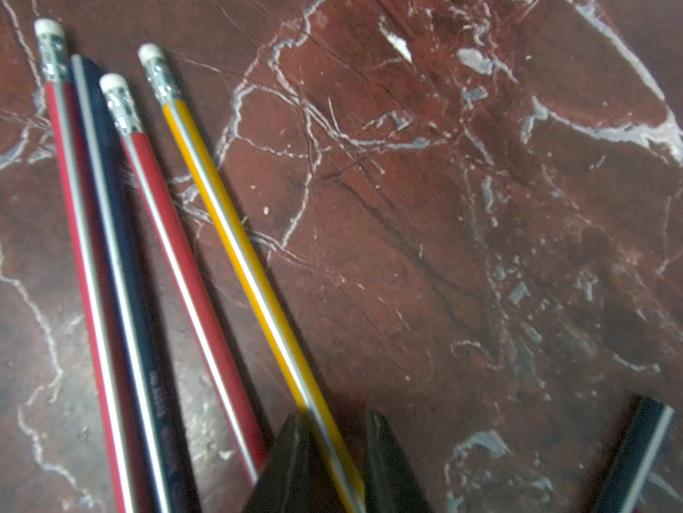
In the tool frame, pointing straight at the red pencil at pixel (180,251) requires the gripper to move up.
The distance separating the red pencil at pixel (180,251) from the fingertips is 6.5 cm.
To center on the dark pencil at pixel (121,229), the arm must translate left.
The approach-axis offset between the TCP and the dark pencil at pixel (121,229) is 2.7 cm.
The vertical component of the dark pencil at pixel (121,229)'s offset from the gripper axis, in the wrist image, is 4.4 cm up.
